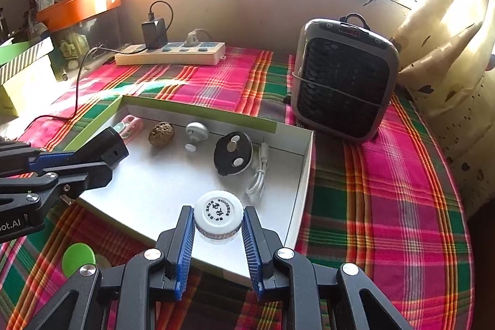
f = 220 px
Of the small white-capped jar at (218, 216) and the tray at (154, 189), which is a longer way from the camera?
the tray
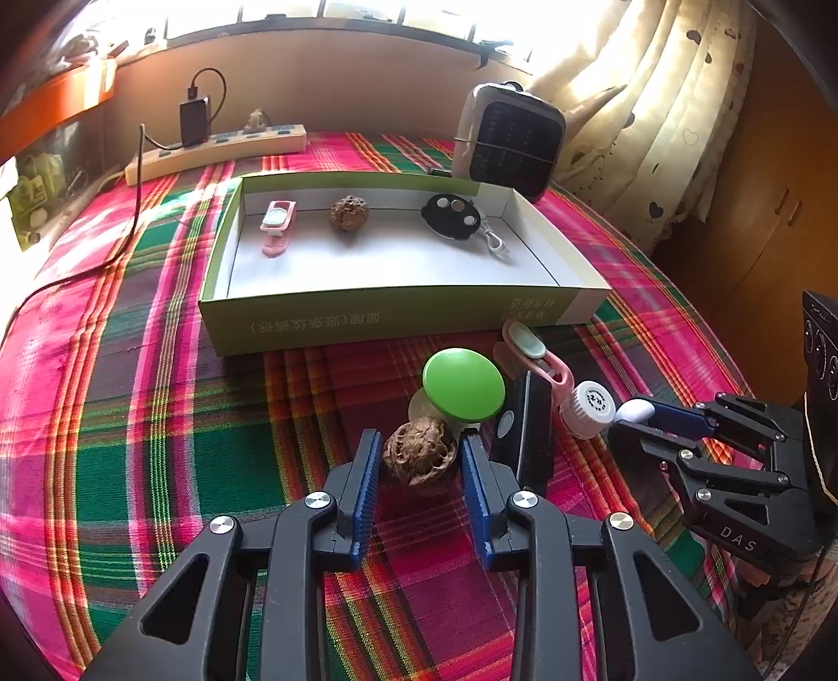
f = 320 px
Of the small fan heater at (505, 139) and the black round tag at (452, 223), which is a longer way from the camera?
the small fan heater
